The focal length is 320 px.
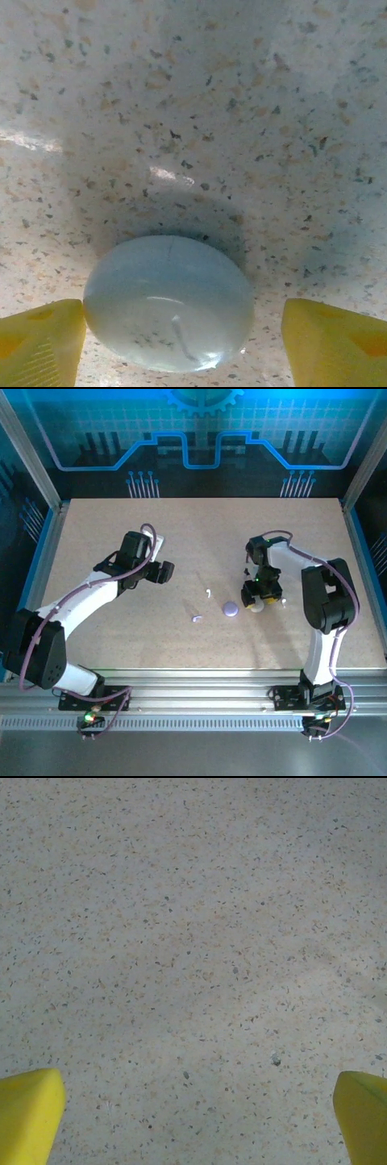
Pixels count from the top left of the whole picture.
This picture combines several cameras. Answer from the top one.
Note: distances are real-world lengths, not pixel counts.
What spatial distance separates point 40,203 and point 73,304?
30 mm

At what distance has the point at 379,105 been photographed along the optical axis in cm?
6.9

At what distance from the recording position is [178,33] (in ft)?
0.204

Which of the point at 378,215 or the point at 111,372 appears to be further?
the point at 111,372

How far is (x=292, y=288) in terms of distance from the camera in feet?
0.335

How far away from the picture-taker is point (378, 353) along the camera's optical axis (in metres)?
0.073

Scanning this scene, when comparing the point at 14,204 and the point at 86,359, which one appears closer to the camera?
the point at 14,204

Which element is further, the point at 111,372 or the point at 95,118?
the point at 111,372

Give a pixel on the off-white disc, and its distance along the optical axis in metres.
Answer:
[168,302], 0.070 metres

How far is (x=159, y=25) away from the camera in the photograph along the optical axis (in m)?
0.062

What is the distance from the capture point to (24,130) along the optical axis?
0.246ft

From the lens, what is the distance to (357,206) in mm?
83

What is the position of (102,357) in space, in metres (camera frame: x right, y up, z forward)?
(-0.039, -0.071, 0.133)

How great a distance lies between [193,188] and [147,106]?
0.078 feet

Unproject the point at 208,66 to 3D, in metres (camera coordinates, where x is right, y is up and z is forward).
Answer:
(0.003, 0.026, 0.065)

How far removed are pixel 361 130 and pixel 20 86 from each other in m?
0.077

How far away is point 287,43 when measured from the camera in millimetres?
63

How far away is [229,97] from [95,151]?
1.38 inches
